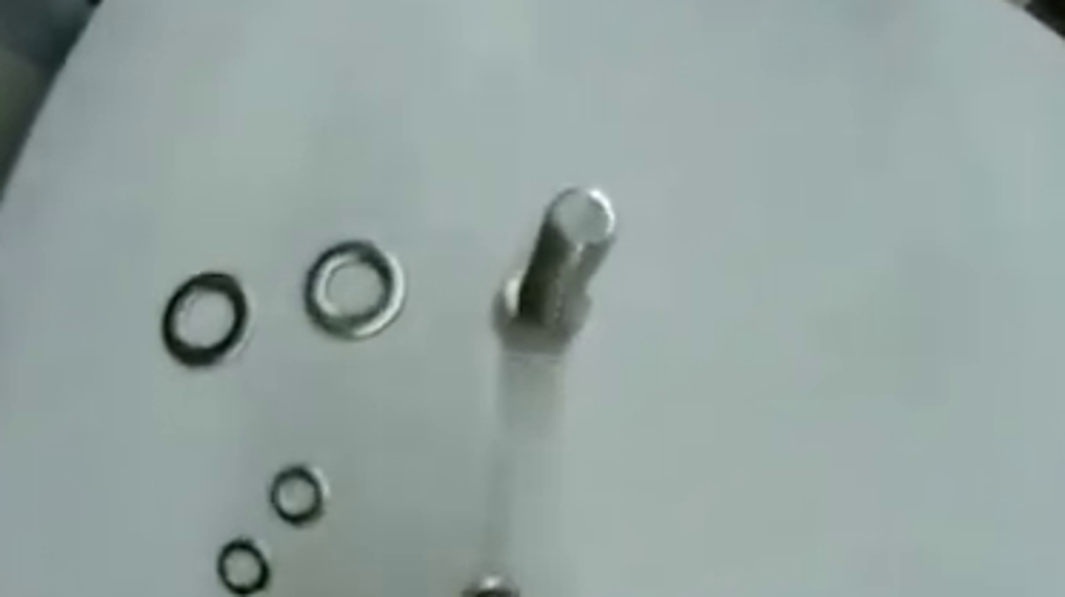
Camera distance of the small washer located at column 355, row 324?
0.204 metres
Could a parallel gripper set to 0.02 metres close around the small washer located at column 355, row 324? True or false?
false
